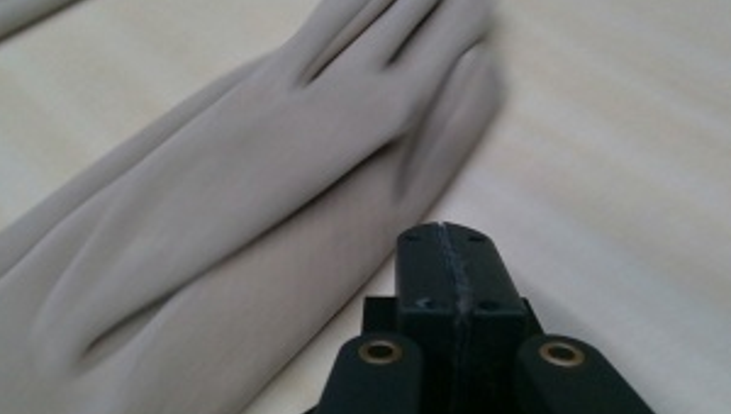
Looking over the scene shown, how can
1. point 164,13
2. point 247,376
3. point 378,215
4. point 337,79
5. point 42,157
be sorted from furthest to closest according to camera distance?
point 164,13
point 42,157
point 337,79
point 378,215
point 247,376

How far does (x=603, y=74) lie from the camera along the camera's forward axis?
163 millimetres

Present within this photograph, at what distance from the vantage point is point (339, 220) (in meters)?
0.126

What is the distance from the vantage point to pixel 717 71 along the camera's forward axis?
158 mm

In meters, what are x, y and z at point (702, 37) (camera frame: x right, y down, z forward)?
(0.108, -0.054, 0.166)

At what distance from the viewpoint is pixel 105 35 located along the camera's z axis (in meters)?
0.199

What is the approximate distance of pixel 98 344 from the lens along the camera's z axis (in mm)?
116

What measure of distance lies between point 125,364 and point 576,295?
10.3 centimetres

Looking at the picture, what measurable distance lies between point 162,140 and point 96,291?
59 mm

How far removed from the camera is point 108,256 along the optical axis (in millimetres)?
124

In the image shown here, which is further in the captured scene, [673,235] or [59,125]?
[59,125]

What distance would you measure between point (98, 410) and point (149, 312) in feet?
0.072

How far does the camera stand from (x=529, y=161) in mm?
150

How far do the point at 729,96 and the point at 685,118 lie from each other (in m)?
0.016

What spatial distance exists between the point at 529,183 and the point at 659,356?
0.054 m

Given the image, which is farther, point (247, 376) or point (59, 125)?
point (59, 125)

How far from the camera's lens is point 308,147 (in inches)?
5.16

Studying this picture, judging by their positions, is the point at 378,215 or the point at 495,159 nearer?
the point at 378,215

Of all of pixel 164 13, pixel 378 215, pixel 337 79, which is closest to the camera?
pixel 378 215

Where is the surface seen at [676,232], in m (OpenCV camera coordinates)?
(0.080, 0.007, 0.133)

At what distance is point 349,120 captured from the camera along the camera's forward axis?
0.462ft

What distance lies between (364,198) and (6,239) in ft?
0.338

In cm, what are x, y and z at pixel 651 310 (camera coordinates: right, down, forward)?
(6.9, 2.5, 12.4)
